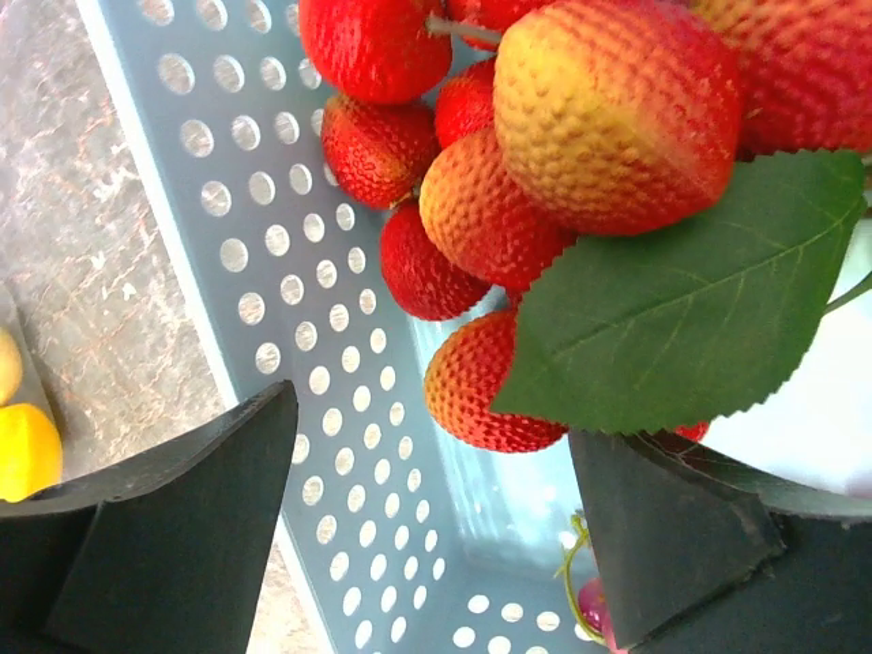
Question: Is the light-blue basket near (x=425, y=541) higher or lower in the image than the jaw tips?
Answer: Lower

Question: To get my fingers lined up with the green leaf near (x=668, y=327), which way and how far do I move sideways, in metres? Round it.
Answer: Right by 0.04 m

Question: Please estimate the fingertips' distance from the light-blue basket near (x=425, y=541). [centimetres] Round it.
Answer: ~9 cm

